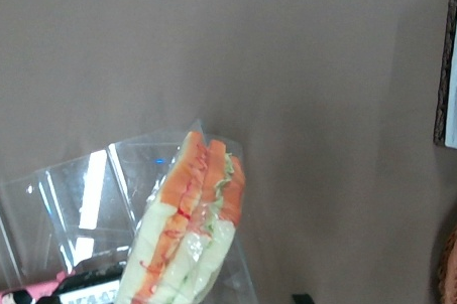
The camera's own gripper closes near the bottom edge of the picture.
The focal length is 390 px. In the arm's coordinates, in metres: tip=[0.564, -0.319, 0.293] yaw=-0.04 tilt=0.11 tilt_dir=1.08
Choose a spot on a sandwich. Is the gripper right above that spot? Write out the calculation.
Sandwich: pixel (185, 231)
Going straight down, the gripper lands at: (182, 256)
Error right in the image ≈ 0.002 m
Error up in the image ≈ 0.017 m
Image right, in the arm's axes = (cos(yaw), sin(yaw)) = (cos(-0.04), sin(-0.04)) = (0.999, -0.040)
Image up, in the arm's axes = (-sin(yaw), cos(yaw)) = (0.040, 0.999)
Move = error right * image right + error up * image up = 0.002 * (0.999, -0.040) + 0.017 * (0.040, 0.999) = (0.003, 0.017) m
Goal = tip + move = (0.564, -0.319) + (0.003, 0.017) = (0.567, -0.302) m
Distance to move = sqrt(0.003^2 + 0.017^2) = 0.017 m
Lined up (within 0.02 m)? 0.017 < 0.02, so yes
